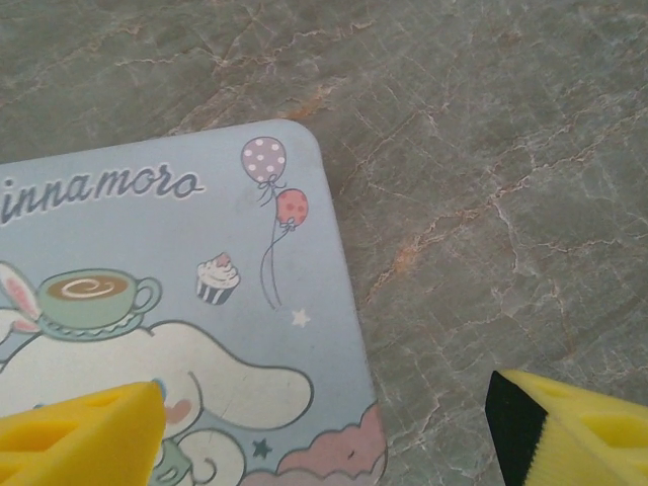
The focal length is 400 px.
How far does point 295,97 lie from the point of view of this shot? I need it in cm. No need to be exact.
22 cm.
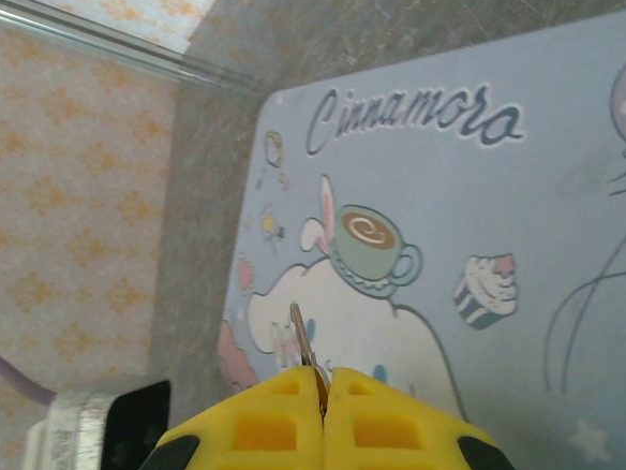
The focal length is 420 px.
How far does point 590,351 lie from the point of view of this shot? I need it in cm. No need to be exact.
11 cm.
